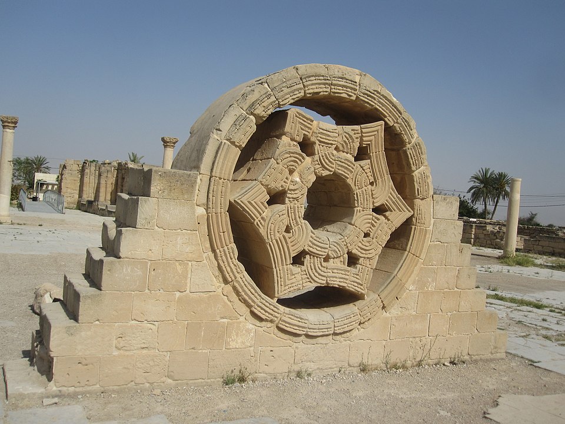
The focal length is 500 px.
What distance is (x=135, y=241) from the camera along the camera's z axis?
383 cm

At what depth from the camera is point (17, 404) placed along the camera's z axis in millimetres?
3354

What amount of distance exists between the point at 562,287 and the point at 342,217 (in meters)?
9.61

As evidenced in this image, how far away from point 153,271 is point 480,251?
18.8 m

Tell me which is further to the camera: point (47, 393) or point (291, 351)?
point (291, 351)

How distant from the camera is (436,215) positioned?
5.30 m

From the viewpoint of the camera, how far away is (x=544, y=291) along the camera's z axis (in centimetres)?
1126

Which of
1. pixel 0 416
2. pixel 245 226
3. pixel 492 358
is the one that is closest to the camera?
pixel 0 416

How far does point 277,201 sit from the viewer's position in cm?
447

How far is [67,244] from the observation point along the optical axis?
40.3 ft

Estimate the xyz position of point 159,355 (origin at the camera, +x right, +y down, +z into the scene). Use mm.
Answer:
(-969, 1131, 3896)

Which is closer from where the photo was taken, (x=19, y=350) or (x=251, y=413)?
(x=251, y=413)

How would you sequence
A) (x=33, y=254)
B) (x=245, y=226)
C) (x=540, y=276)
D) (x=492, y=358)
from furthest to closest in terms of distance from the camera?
(x=540, y=276), (x=33, y=254), (x=492, y=358), (x=245, y=226)

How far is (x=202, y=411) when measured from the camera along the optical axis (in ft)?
11.9

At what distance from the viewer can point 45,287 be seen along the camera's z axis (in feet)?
20.6

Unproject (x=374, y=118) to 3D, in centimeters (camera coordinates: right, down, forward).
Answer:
(92, -94, 498)

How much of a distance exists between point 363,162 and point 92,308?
2.73m

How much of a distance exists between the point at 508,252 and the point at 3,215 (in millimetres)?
17359

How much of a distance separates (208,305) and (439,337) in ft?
8.66

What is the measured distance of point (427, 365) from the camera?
5.19 metres

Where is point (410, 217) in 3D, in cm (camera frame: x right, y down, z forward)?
(134, 6, 519)

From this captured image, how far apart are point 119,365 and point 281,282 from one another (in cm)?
149

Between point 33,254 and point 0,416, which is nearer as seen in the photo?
point 0,416
